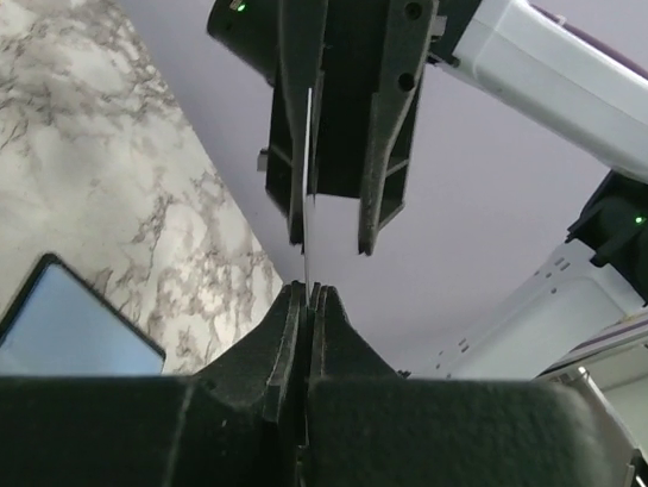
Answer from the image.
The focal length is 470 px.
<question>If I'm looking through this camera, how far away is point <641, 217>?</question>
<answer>32.6 centimetres</answer>
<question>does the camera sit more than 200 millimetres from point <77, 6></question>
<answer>Yes</answer>
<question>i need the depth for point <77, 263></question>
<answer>28.6 centimetres</answer>
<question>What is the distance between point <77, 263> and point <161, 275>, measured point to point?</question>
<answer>8.8 centimetres</answer>
